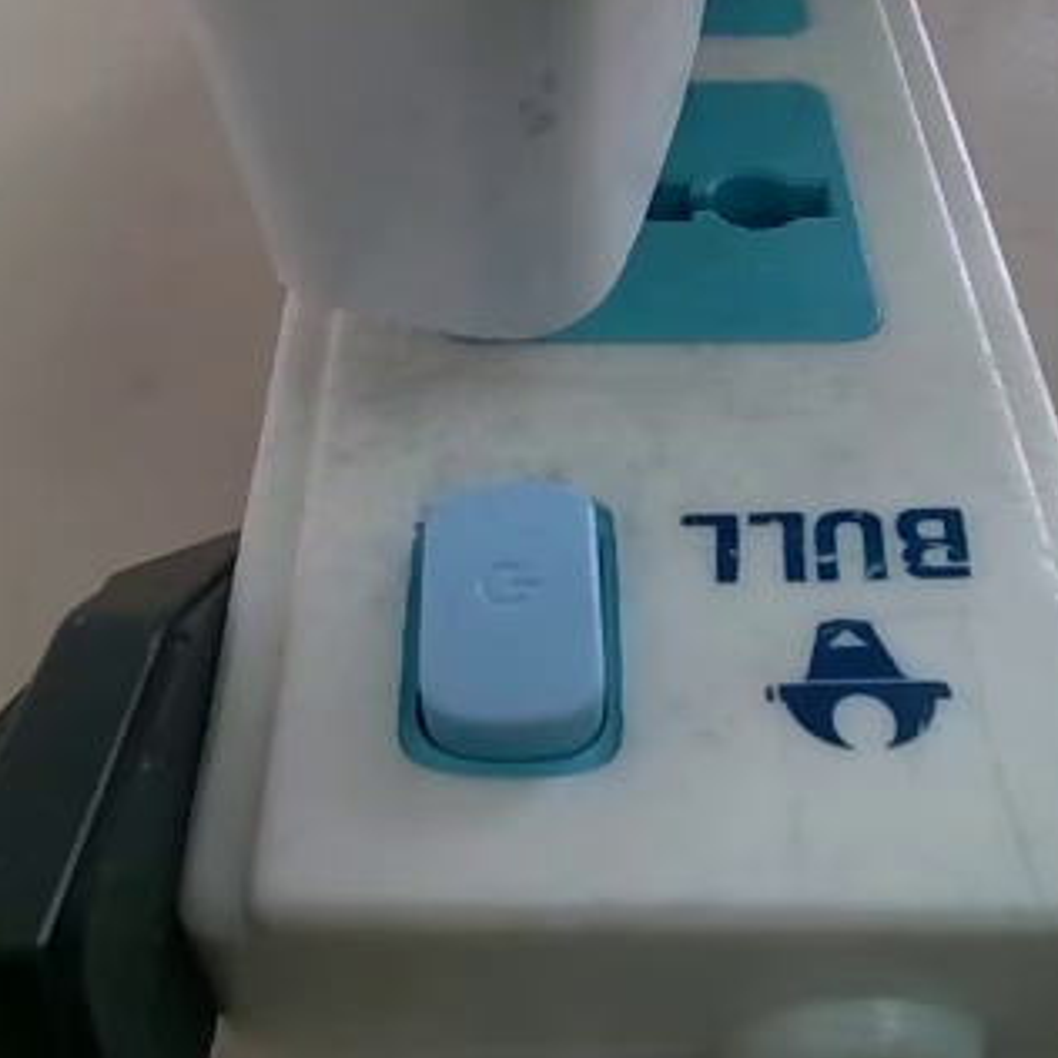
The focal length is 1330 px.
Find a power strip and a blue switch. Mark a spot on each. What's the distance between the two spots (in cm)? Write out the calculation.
Power strip: pixel (855, 775), depth ≈ 7.5 cm
Blue switch: pixel (513, 631), depth ≈ 7.8 cm
Offset across the image ≈ 2.1 cm
Depth offset = 7.8 − 7.5 = 0.3 cm
Distance = √(offset across the image² + depth offset²) = √(2.1² + 0.3²) = 2.1 cm
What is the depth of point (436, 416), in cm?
9.3
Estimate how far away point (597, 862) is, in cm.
7.3
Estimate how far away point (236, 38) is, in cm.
7.0
